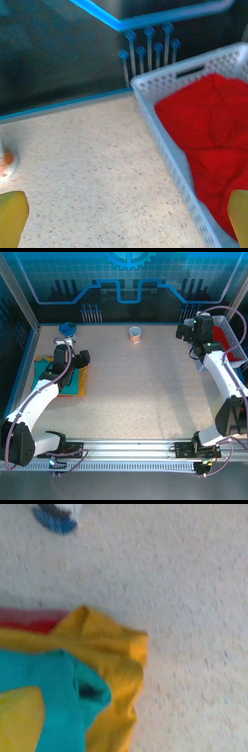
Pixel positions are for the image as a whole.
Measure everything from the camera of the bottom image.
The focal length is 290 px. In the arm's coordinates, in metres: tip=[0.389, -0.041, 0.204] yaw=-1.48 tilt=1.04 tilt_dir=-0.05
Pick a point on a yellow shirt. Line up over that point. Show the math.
Yellow shirt: at (118, 661)
Spot straight below the gripper: (112, 741)
Gap right in the picture ≈ -0.002 m
Gap up in the picture ≈ 0.053 m
Picture right, in the arm's axes = (cos(yaw), sin(yaw)) = (cos(-1.48), sin(-1.48)) = (0.091, -0.996)
Picture up, in the arm's axes = (-sin(yaw), cos(yaw)) = (0.996, 0.091)
Move = gap right · picture right + gap up · picture up = -0.002 · (0.091, -0.996) + 0.053 · (0.996, 0.091) = (0.053, 0.007) m
New position = tip + move = (0.389, -0.041) + (0.053, 0.007) = (0.442, -0.034) m
Length of the move = √(0.053² + 0.007²) = 0.053 m
Lined up already (within 0.02 m)? 0.053 ≥ 0.02, so no
